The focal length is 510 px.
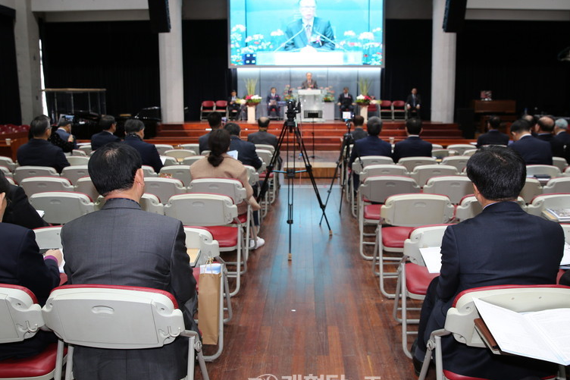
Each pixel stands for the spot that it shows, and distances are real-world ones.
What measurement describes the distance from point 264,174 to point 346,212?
120 cm

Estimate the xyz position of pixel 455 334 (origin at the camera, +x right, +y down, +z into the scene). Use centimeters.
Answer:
(64, 54, 192)

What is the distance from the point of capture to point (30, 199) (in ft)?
12.7

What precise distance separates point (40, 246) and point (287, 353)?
1506 millimetres

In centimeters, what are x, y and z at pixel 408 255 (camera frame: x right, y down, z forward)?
(65, 35, 270)

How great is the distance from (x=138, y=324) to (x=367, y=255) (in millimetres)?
3379

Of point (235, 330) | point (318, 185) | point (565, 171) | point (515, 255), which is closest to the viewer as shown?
point (515, 255)

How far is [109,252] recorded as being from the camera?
2043mm

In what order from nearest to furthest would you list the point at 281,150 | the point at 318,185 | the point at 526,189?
the point at 526,189
the point at 318,185
the point at 281,150

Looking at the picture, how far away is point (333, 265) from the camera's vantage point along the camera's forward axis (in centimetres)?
464

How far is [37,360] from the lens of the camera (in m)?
2.18

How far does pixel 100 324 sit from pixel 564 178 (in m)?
3.91

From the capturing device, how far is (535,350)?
1.49 meters

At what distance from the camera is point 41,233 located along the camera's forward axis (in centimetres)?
278

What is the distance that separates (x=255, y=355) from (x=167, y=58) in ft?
40.2

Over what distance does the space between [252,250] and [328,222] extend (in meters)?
1.19

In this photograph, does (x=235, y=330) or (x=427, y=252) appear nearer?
(x=427, y=252)

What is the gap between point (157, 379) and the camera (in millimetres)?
2103

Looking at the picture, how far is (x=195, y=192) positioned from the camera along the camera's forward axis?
14.2 ft

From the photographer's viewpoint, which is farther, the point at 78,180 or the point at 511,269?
the point at 78,180

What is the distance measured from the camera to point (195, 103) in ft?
56.3

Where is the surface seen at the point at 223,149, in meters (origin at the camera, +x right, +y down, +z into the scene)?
(-0.51, -0.35, 4.35)

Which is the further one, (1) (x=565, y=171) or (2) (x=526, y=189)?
(1) (x=565, y=171)
